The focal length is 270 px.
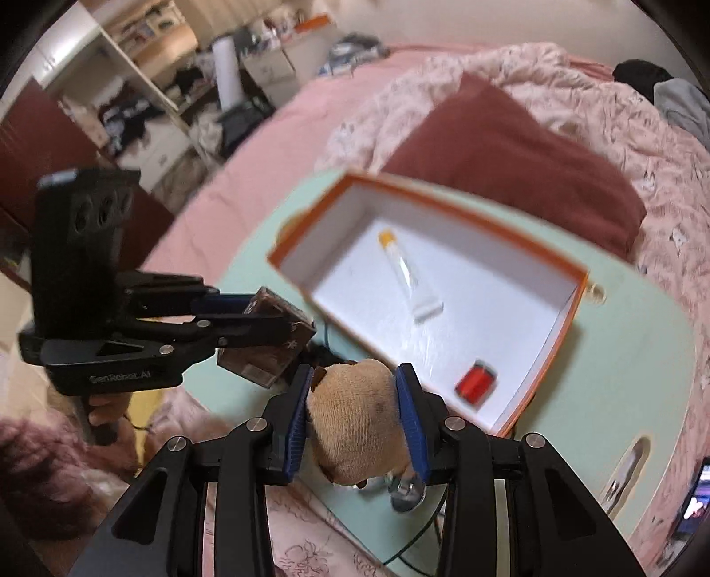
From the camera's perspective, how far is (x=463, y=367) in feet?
0.62

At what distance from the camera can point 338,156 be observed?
1.503 feet

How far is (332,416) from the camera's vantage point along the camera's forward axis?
0.296ft

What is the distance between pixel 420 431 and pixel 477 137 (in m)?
0.28

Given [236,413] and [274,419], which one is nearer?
[274,419]

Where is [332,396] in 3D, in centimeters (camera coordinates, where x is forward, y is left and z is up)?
(9.5, 0.8, -3.4)

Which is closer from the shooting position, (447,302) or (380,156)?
(447,302)

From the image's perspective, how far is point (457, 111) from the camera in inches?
9.95

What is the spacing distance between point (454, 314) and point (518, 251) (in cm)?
7.6

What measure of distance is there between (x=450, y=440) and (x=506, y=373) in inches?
5.55

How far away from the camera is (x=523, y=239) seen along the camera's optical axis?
0.18m

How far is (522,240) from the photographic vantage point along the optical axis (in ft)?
0.60

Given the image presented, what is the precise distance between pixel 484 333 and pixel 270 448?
0.588 ft

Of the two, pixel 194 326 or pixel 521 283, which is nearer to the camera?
pixel 194 326

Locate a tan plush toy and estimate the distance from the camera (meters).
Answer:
[355,421], 0.090 meters

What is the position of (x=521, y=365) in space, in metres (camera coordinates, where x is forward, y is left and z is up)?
(0.180, -0.129, -0.049)

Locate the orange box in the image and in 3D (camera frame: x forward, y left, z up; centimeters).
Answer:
(550, 328), at (18.5, -16.3, -2.2)

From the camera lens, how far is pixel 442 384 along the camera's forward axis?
18.8 centimetres

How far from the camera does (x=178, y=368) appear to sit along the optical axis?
10.7cm
